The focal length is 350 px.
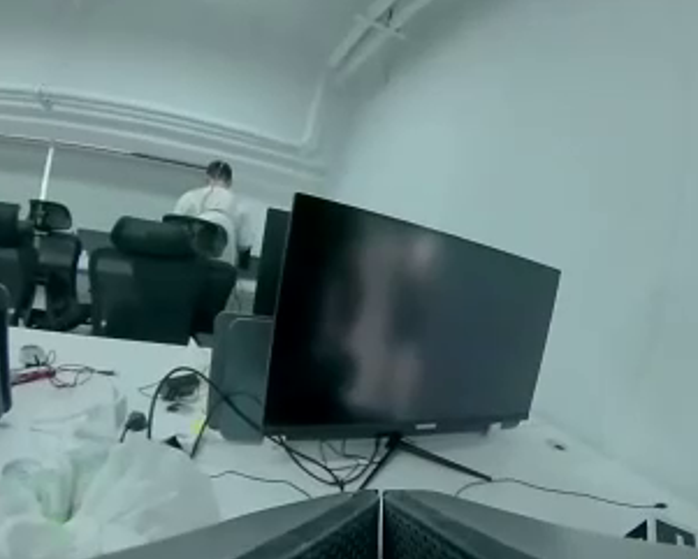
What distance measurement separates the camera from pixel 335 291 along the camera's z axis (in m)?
0.516

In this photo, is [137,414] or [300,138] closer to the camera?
[137,414]

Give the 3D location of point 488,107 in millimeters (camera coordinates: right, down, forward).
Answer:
(674, -866, 1593)

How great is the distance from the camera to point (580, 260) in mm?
1039

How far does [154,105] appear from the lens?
255.3 centimetres

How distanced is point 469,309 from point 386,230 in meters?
0.224

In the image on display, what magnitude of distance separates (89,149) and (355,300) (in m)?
3.756

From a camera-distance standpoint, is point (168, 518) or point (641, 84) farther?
point (641, 84)

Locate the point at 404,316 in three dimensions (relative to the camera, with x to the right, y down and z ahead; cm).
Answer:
(9.1, 6.0, 56.5)

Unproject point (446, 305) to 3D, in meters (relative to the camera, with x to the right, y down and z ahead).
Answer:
(0.170, 0.043, 0.595)

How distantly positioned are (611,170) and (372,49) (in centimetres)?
228.0

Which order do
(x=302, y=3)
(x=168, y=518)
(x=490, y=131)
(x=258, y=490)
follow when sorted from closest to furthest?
1. (x=168, y=518)
2. (x=258, y=490)
3. (x=490, y=131)
4. (x=302, y=3)

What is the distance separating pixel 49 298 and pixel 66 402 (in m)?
2.000

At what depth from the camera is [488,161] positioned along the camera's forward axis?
5.043ft

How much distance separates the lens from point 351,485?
1.807ft

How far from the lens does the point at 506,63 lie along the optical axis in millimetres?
1518

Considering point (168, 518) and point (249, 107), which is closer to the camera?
point (168, 518)

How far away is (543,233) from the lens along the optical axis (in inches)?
47.17

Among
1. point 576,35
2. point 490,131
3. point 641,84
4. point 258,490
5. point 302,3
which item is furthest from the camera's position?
point 302,3

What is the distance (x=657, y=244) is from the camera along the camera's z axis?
80.9 cm

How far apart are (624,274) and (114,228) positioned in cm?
195.1

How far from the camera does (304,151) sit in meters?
3.162

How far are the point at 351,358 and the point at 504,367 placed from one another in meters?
0.355
